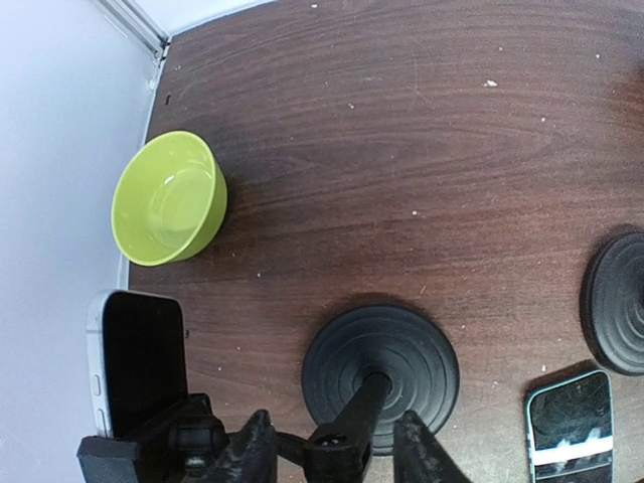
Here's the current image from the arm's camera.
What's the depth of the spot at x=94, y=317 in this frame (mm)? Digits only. 94
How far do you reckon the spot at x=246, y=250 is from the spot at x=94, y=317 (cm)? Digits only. 18.2
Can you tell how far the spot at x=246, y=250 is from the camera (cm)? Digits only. 27.4
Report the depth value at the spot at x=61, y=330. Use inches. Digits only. 10.4
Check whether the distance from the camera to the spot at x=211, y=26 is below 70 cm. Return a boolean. True
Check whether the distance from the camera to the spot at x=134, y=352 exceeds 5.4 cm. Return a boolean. True
